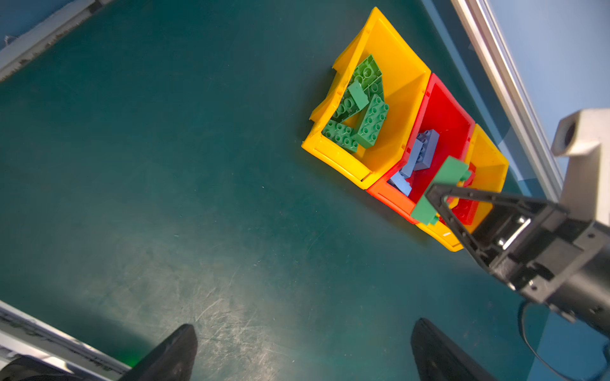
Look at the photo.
### To reach the green brick at (335,131), which vertical direction in the picture must the yellow bin at (405,72) travel?
down

### Robot gripper fingers open to 5 centimetres: is the green lego at (373,115) too wide to fit between them?
no

### Keeping the red container at (443,116) where it is, which way must the green brick at (335,131) be moved to reach it, right or left?
right

